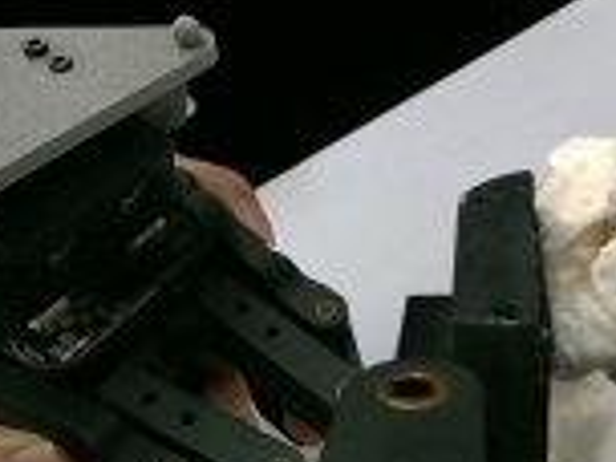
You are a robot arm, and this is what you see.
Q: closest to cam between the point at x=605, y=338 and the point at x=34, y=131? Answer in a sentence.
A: The closer one is the point at x=605, y=338.
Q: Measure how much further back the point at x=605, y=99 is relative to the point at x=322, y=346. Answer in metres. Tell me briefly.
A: Around 0.141 meters, I think.
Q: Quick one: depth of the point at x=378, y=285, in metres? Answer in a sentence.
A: I'd say 0.377 meters.
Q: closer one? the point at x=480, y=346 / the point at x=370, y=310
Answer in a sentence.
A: The point at x=480, y=346 is closest.
